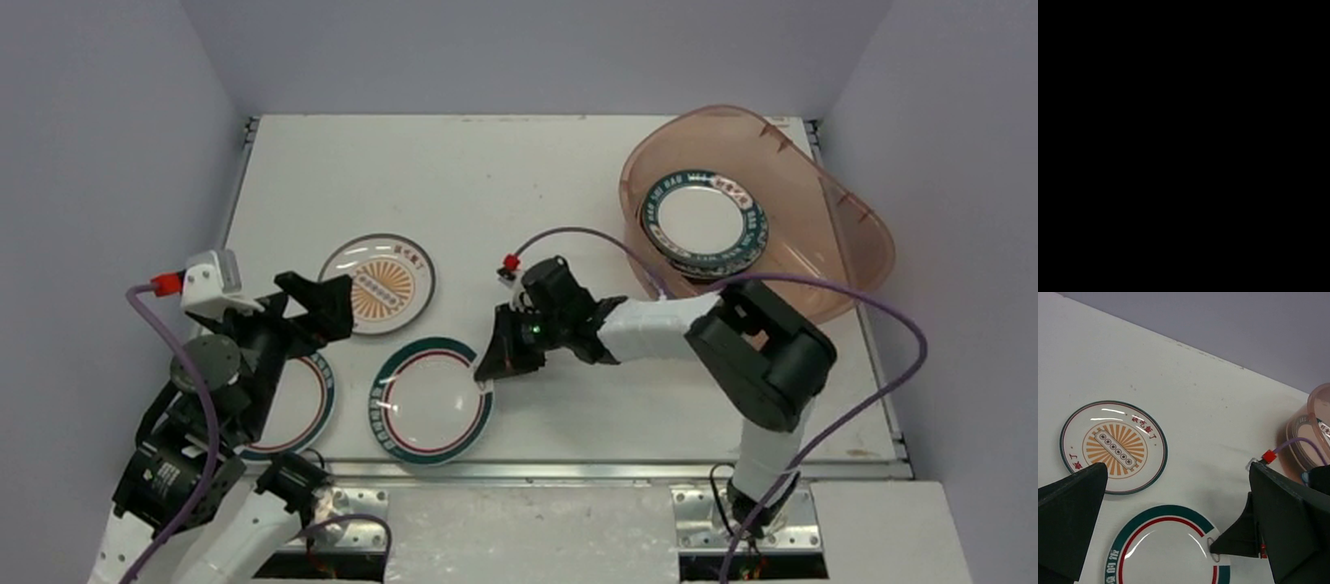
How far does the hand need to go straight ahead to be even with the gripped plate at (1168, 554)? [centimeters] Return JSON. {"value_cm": 2.4}
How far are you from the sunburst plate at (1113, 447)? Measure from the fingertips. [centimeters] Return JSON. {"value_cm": 33.8}
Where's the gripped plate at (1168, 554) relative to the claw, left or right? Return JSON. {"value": "left"}
